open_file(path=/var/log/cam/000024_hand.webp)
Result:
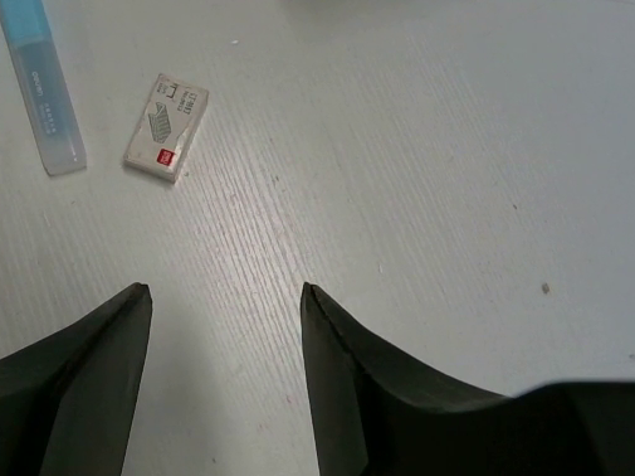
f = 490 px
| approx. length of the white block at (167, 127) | 6 cm |
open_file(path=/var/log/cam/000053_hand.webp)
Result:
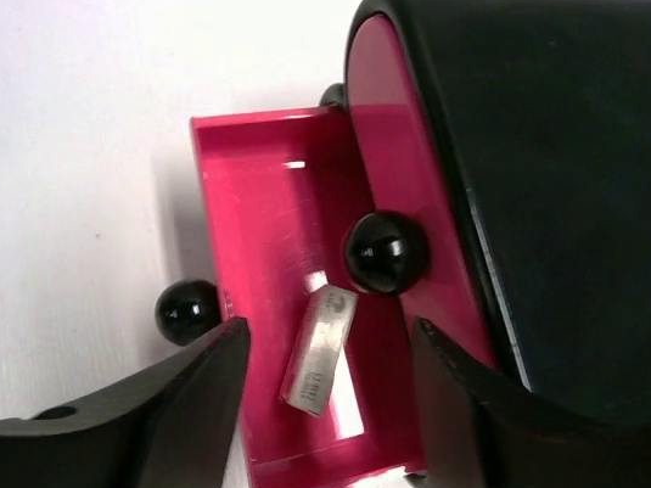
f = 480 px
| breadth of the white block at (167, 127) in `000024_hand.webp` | 3 cm |
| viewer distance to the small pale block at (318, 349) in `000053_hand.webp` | 20 cm |
